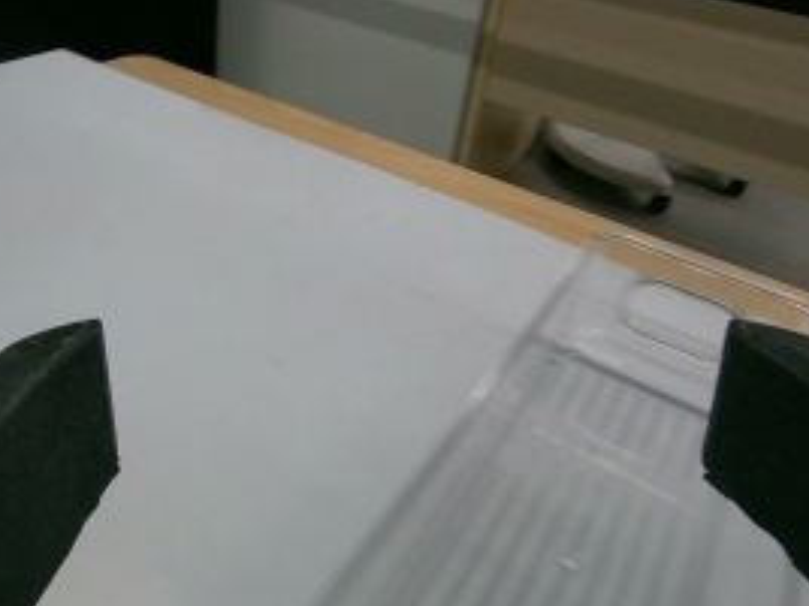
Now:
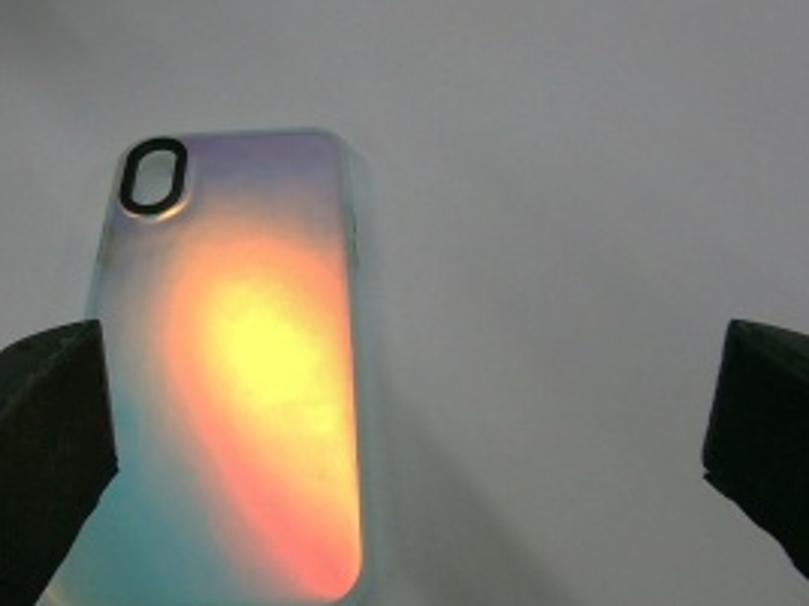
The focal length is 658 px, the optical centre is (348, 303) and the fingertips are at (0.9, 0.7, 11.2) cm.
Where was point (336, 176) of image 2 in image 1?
out of view
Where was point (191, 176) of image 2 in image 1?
out of view
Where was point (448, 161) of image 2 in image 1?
[5, 321]
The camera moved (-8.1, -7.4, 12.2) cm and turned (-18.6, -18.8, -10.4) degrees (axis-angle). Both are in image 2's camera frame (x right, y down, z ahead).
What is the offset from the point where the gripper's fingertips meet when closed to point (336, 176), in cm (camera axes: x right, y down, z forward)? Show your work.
Same point in image 1: out of view, so can't triangulate
Depth ≈ 21.0 cm
Right of the camera = (x − centre x) × depth ÷ focal length = (336 − 348) × 21.0 ÷ 658 = -0.4 cm
Down from the camera = (y − centre y) × depth ÷ focal length = (176 − 303) × 21.0 ÷ 658 = -4.1 cm
From the fingertips = (right, down, depth) − fingertips = (-0.4, -4.1, 21.0) − (0.9, 0.7, 11.2) = (-1.3, -4.8, 9.8) cm
Between the fingers? no
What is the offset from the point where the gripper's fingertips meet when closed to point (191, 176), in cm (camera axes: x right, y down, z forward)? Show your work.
Same point in image 1: out of view, so can't triangulate
Depth ≈ 21.0 cm
Right of the camera = (x − centre x) × depth ÷ focal length = (191 − 348) × 21.0 ÷ 658 = -5.0 cm
Down from the camera = (y − centre y) × depth ÷ focal length = (176 − 303) × 21.0 ÷ 658 = -4.1 cm
From the fingertips = (right, down, depth) − fingertips = (-5.0, -4.1, 21.0) − (0.9, 0.7, 11.2) = (-5.9, -4.8, 9.8) cm
Between the fingers? no
